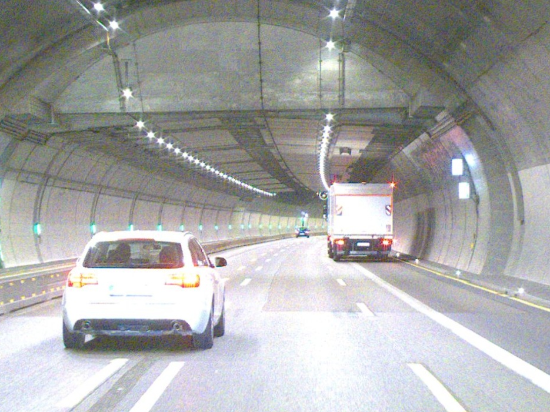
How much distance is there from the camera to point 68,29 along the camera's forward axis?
184 ft

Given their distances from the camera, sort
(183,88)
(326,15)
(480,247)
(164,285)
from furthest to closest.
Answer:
(480,247), (183,88), (326,15), (164,285)

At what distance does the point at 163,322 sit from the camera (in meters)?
22.9

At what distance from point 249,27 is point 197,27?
1.57 m

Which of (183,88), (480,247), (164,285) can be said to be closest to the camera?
(164,285)

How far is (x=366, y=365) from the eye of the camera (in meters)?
21.6

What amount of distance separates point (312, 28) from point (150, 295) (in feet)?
131

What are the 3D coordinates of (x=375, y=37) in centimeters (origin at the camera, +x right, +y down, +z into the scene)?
(299, -499, 5994)

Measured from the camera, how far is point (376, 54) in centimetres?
6343

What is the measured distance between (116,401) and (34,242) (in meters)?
54.2

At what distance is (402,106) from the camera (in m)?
66.2

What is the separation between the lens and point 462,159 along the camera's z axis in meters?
73.7

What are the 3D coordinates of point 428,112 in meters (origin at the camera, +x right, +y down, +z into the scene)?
(4.98, -3.01, 65.50)

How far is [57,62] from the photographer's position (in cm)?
5983

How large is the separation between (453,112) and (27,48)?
15.9 m

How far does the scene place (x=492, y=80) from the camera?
5358cm

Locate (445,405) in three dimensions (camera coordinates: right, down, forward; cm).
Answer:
(144, 166, 1690)

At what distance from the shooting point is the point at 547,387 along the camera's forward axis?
19.0m

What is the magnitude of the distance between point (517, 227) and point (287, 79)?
9630mm

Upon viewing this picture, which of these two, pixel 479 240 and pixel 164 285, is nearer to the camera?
pixel 164 285

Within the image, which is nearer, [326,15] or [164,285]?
[164,285]

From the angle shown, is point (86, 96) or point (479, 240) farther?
point (479, 240)

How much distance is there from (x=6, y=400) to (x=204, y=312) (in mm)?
6049
